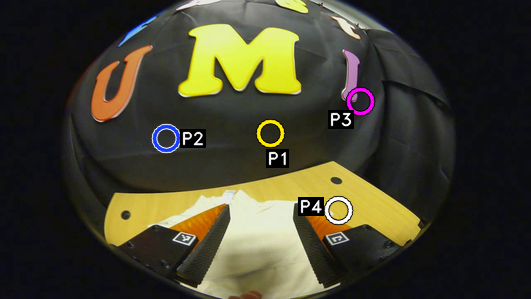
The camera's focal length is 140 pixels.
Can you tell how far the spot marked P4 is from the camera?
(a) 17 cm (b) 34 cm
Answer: b
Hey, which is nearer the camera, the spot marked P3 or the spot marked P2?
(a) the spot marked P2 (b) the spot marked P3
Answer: a
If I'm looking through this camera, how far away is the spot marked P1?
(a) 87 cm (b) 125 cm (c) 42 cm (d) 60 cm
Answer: c
